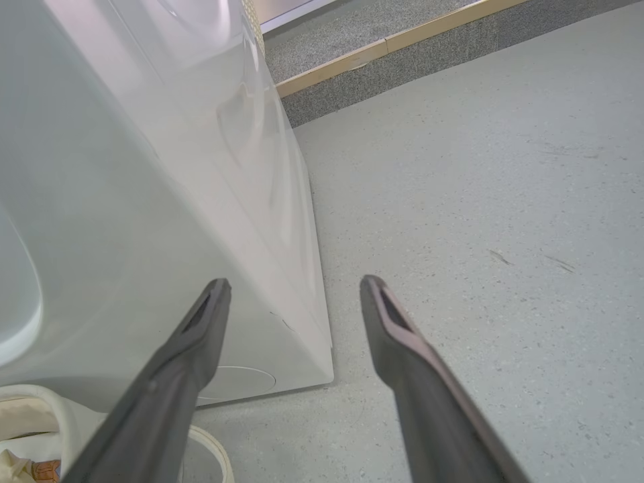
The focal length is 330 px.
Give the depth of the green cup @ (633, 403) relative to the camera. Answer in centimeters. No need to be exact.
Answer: There isn't a green cup in this view.
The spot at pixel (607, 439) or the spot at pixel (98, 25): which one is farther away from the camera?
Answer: The spot at pixel (607, 439)
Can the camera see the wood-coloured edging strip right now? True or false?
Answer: True
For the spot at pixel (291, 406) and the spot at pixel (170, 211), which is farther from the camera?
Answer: The spot at pixel (291, 406)
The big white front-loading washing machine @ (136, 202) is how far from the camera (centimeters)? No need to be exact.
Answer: 16 cm
